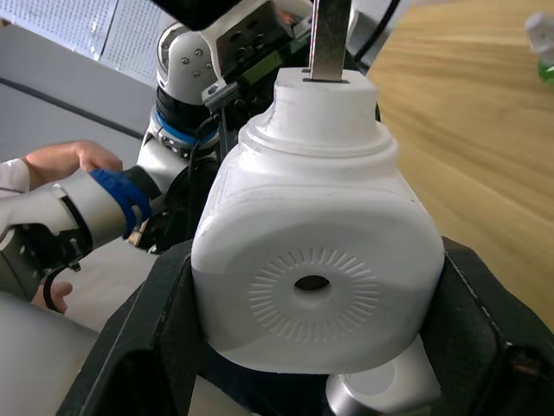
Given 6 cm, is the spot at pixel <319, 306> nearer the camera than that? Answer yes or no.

No

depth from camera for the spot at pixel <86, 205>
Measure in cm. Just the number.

26.6

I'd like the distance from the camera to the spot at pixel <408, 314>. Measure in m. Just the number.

0.079

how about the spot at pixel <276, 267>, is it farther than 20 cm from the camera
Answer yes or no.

No

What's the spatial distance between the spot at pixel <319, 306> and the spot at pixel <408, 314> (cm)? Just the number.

2.1

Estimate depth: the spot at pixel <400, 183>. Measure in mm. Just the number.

74

